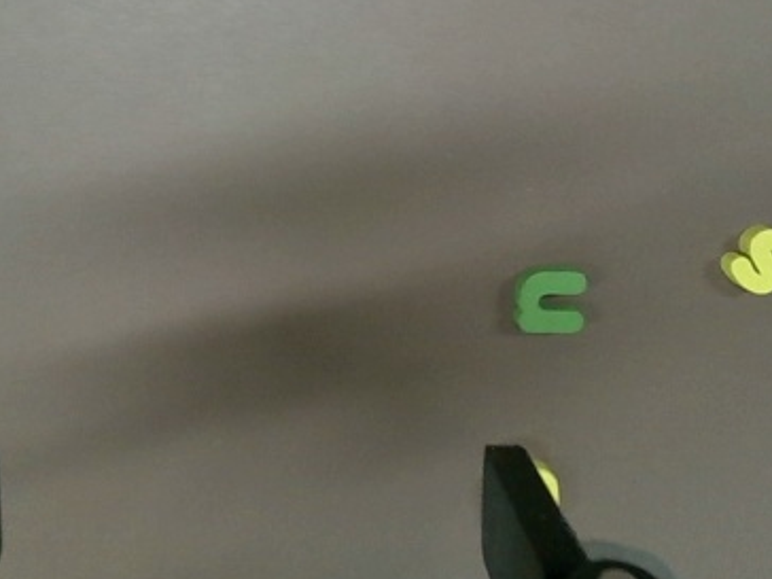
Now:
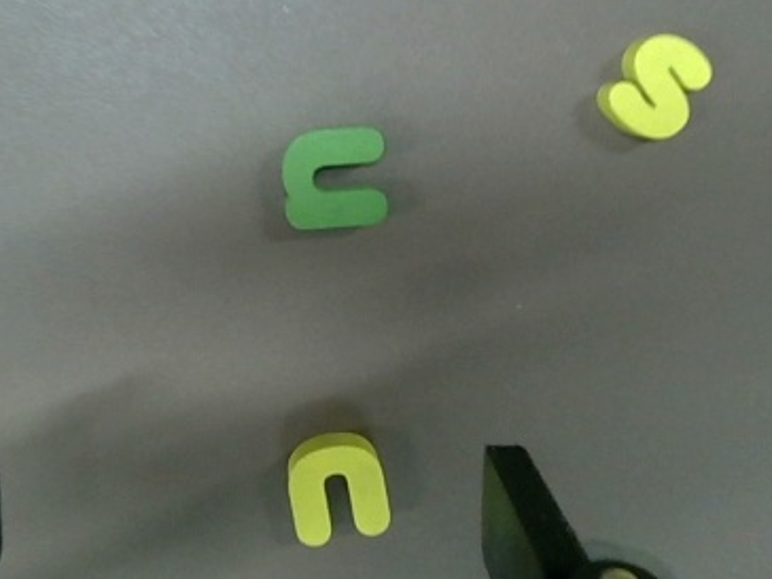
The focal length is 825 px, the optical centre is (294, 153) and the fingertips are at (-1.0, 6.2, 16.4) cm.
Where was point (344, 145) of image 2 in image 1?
[562, 282]
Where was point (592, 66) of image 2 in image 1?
[720, 240]
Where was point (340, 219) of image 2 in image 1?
[552, 328]
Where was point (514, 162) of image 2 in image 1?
[663, 298]
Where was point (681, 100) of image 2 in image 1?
out of view
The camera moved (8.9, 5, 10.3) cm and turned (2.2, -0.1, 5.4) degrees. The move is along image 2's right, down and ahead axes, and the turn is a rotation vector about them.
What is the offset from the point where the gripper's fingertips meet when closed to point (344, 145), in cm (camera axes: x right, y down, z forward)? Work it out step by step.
Match in image 1: (562, 282)
Lens distortion: small
With the camera's turn undone = (562, 282) rotated by (-2.2, 0.1, -5.4) degrees = (578, 289)
Parallax in x = 578 - 344 = 234 px
Pixels from centre = 578 - 294 = 284 px
Depth = (focal length * move right - pixels from centre * move ahead) / parallax = (825 * 8.9 - 284 * 10.3) / 234 = (7342.5 - 2925.2) / 234 = 4417.3 / 234 = 18.9 cm
Right of the camera = (x - centre x) * depth / focal length = (344 - 294) * 18.9 / 825 = 1.1 cm
Down from the camera = (y - centre y) * depth / focal length = (145 - 153) * 18.9 / 825 = -0.2 cm
From the fingertips = (right, down, depth) - fingertips = (1.1, -0.2, 18.9) - (-1.0, 6.2, 16.4) = (2.1, -6.4, 2.5) cm
Would the fingertips close on that exact spot? no
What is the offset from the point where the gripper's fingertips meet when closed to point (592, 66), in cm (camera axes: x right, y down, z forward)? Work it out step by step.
Match in image 1: (720, 240)
Lens distortion: small
With the camera's turn undone = (720, 240) rotated by (-2.2, 0.1, -5.4) degrees = (731, 231)
Parallax in y = 231 - 66 = 165 px
Pixels from centre = 231 - 153 = 78 px
Depth = (focal length * move down - pixels from centre * move ahead) / parallax = (825 * 5 - 78 * 10.3) / 165 = (4125 - 803.4) / 165 = 3321.6 / 165 = 20.1 cm
Right of the camera = (x - centre x) * depth / focal length = (592 - 294) * 20.1 / 825 = 7.3 cm
Down from the camera = (y - centre y) * depth / focal length = (66 - 153) * 20.1 / 825 = -2.1 cm
From the fingertips = (right, down, depth) - fingertips = (7.3, -2.1, 20.1) - (-1.0, 6.2, 16.4) = (8.3, -8.3, 3.7) cm
Would the fingertips close on that exact spot? no
